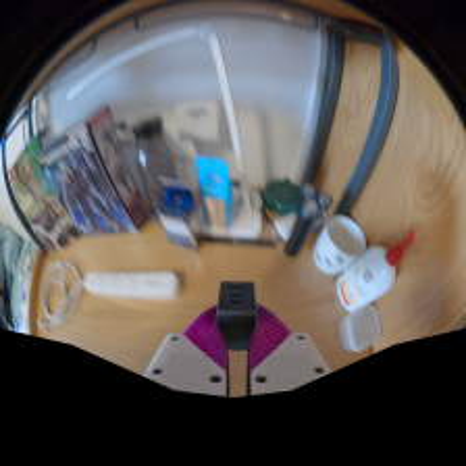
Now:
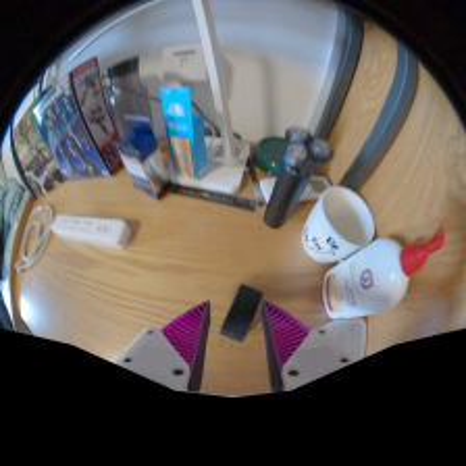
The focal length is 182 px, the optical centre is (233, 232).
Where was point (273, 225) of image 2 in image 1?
[292, 254]
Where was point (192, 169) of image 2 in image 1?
[224, 223]
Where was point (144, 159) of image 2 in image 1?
[188, 219]
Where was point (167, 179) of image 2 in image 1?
[200, 232]
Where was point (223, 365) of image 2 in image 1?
hidden
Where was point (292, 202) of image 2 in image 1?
[305, 236]
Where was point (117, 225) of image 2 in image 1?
[169, 279]
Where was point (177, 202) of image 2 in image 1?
[213, 251]
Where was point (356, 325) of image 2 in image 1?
[369, 310]
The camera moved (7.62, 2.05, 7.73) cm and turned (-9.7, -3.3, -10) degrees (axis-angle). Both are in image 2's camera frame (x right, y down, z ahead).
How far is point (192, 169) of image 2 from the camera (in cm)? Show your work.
In image 1: (224, 223)
Lens distortion: small
With the camera's turn undone = (224, 223) rotated by (9.7, 3.3, 10) degrees = (239, 191)
Shift in x = 239 − 192 = 47 px
Pixels from centre = 239 − 233 = 6 px
Depth = (focal length × move right − pixels from centre × move ahead) / shift = (182 × 7.62 − 6 × 7.73) / 47 = (1386.84 − 46.38) / 47 = 1340.46 / 47 = 28.5 cm
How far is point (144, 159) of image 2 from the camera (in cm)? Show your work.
In image 1: (188, 219)
Lens distortion: too large to triangulate
Estimated depth ≈ 22.2 cm
